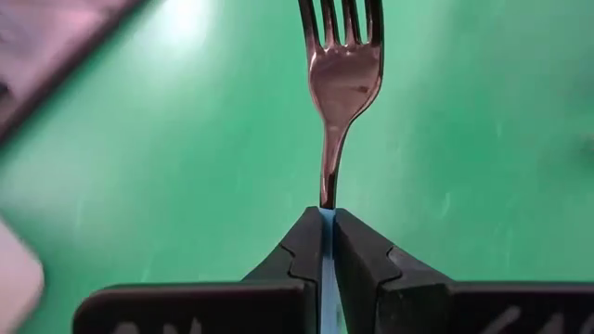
Give me the depth of the blue handle seen at x=327, y=223. Answer in inches. Return JSON. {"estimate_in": 3.8}
Give me the depth of the spot at pixel x=200, y=261. Answer in inches. Return JSON. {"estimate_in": 8.8}
Give me the depth of the spot at pixel x=56, y=132. Answer in inches. Return JSON. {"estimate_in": 13.2}
